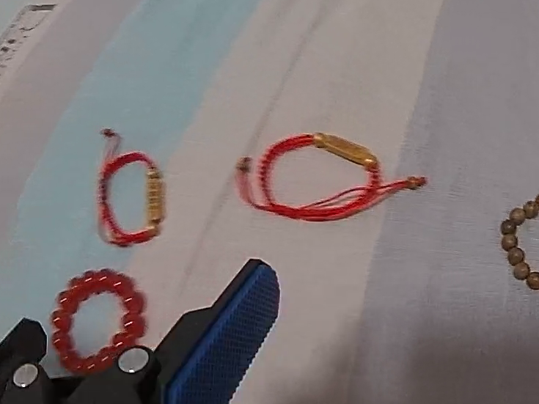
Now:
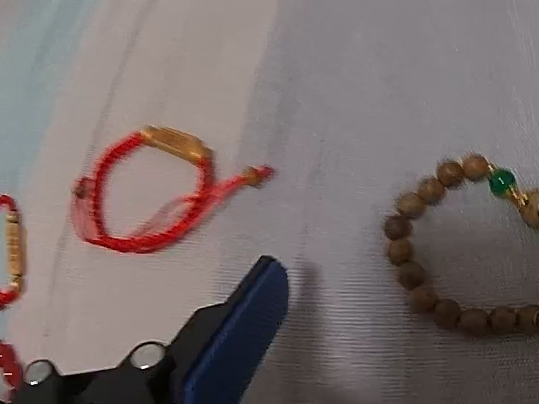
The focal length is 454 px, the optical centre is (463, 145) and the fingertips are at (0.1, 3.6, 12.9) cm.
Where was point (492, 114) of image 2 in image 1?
out of view
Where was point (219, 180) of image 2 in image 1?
[383, 181]
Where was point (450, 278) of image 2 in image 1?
out of view
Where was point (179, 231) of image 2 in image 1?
[350, 209]
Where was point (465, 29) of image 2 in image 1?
out of view
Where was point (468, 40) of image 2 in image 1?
out of view
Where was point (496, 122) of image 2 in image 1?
out of view
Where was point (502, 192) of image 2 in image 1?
out of view
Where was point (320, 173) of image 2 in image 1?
[458, 187]
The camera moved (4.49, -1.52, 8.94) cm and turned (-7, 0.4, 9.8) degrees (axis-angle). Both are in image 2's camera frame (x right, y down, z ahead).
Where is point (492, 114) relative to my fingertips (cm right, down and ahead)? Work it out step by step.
Same point in image 1: out of view, so can't triangulate
Estimated depth: about 14.8 cm
Right of the camera = (x - centre x) * depth / focal length = (492 - 463) * 14.8 / 454 = 0.9 cm
Down from the camera = (y - centre y) * depth / focal length = (114 - 145) * 14.8 / 454 = -1.0 cm
From the fingertips = (right, down, depth) - fingertips = (0.9, -1.0, 14.8) - (0.1, 3.6, 12.9) = (0.8, -4.6, 1.9) cm
Would closing now pinch that exact spot? no
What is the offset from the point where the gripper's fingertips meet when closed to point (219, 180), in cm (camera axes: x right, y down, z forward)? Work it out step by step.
Same point in image 1: (383, 181)
Lens distortion: too large to triangulate
Estimated depth: about 14.5 cm
Right of the camera: about -8.7 cm
Down from the camera: about 1.3 cm
From the fingertips = (right, down, depth) - fingertips = (-8.7, 1.3, 14.5) - (0.1, 3.6, 12.9) = (-8.8, -2.3, 1.6) cm
Would closing now pinch that exact spot? no
